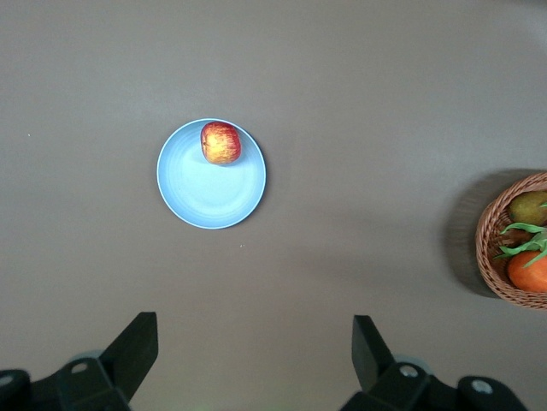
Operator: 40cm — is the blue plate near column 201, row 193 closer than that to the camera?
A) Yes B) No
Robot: B)
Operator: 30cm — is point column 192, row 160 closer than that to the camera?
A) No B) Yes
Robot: A)
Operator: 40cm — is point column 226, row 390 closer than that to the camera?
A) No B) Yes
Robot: A)
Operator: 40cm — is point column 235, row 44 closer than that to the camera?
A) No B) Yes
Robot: A)
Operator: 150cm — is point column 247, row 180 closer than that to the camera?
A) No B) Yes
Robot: B)
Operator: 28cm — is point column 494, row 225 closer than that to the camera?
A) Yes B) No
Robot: B)
